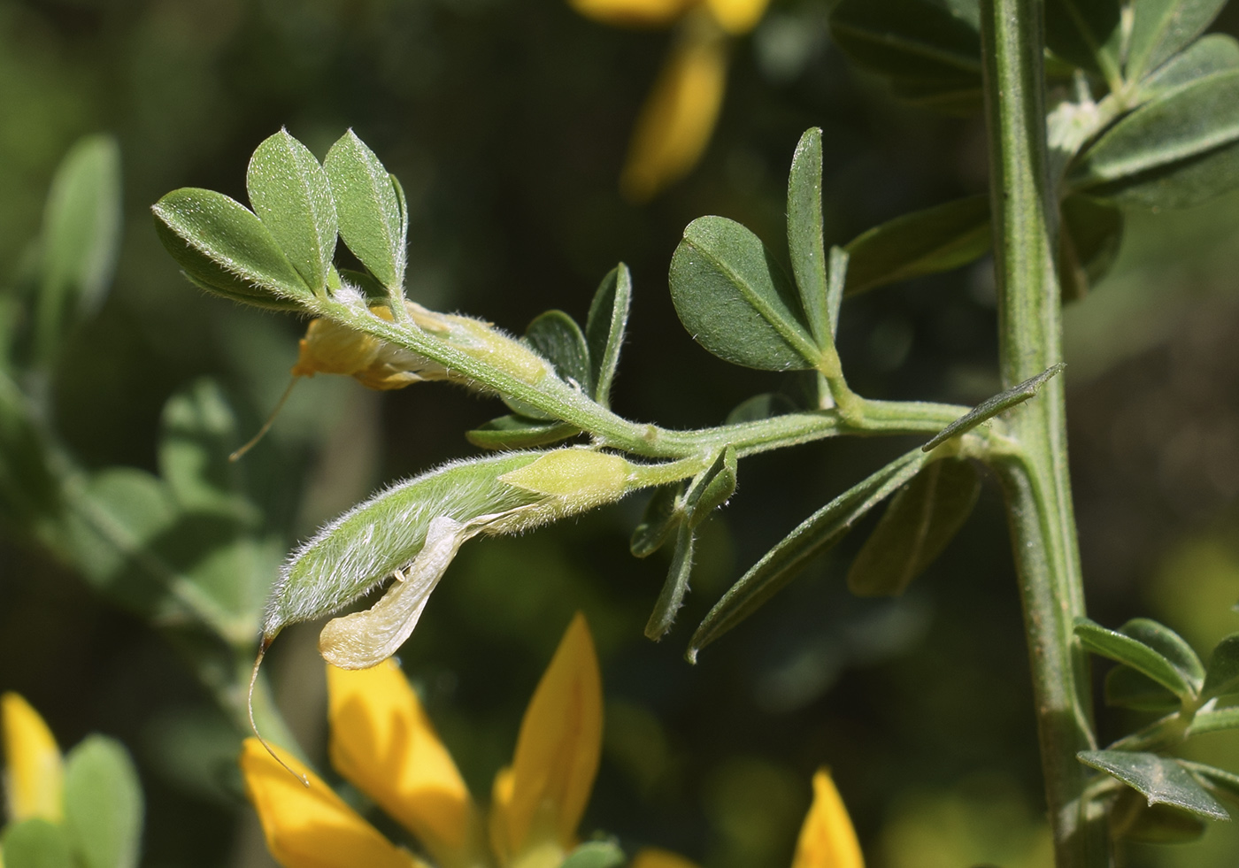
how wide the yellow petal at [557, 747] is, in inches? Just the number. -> 0.2
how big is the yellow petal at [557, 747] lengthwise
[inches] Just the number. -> 0.6
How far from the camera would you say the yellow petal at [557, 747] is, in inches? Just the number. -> 4.1
